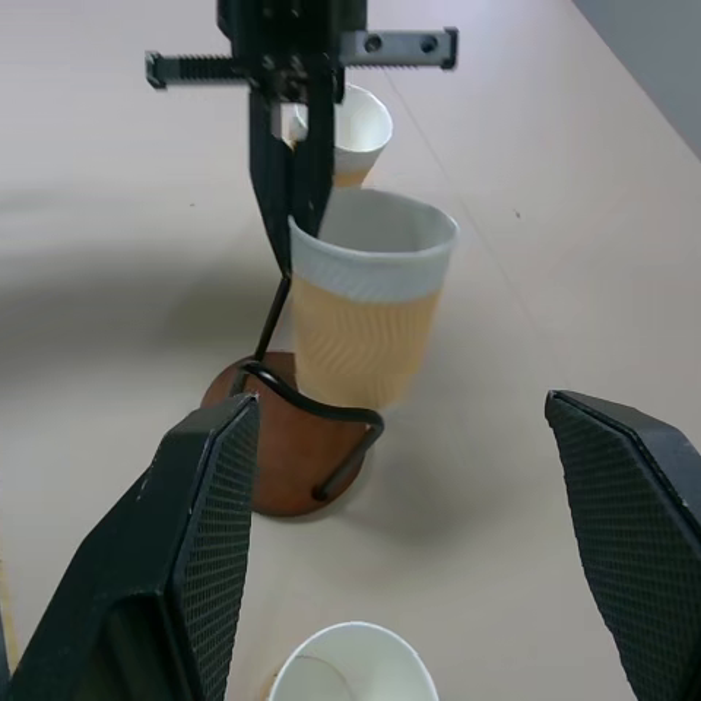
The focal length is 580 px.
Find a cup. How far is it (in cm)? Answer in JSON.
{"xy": [368, 278], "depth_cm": 21.6}
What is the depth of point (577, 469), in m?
0.094
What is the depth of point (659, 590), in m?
0.068
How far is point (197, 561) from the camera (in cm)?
6.5
